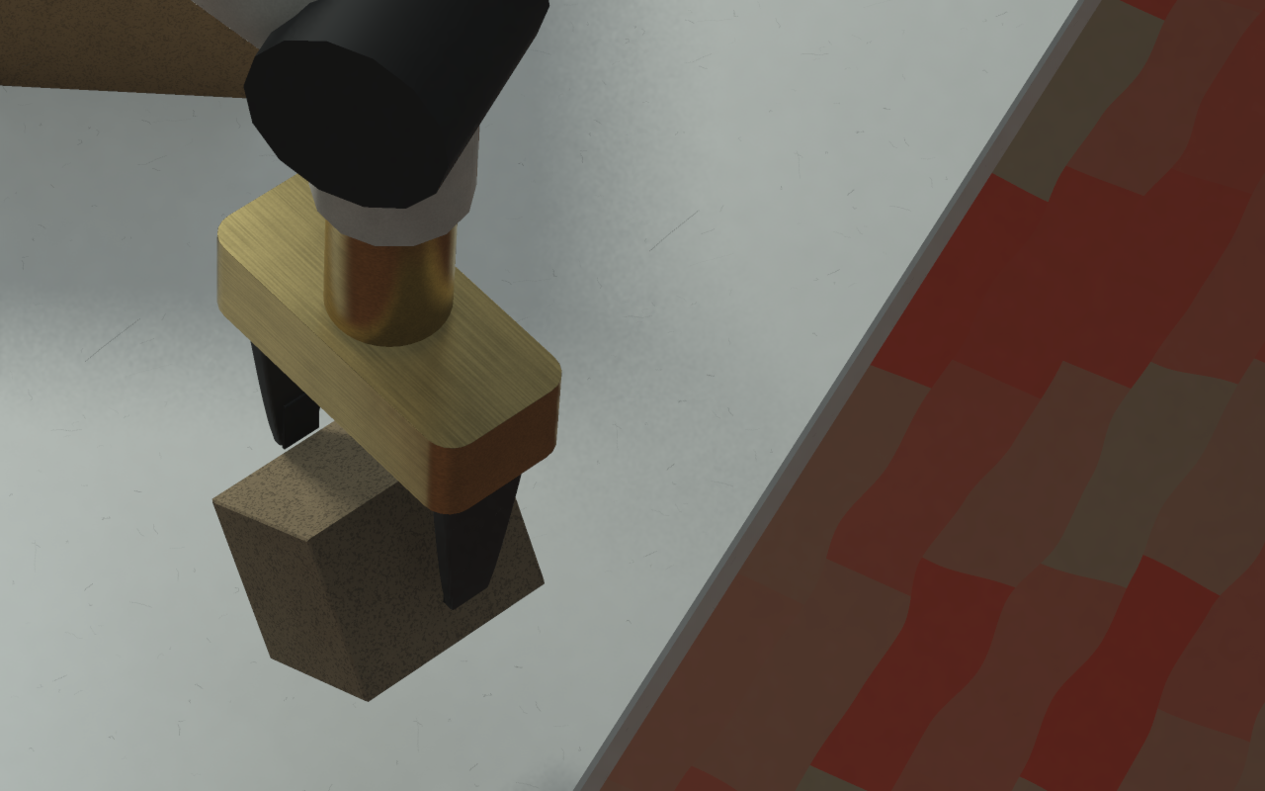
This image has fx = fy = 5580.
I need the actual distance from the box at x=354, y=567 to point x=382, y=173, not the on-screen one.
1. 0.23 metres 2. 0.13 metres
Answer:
1
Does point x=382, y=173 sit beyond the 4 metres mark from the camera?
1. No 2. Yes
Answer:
1
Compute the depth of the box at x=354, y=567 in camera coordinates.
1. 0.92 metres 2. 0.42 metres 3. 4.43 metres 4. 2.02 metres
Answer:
4
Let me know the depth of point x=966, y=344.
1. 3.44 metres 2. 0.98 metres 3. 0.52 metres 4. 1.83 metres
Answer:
1
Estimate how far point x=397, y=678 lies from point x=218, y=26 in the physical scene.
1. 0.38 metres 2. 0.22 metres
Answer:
1
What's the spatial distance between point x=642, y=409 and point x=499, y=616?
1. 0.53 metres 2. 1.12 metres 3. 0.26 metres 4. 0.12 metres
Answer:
4
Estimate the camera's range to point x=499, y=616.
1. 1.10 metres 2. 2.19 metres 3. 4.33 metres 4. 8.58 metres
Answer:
2
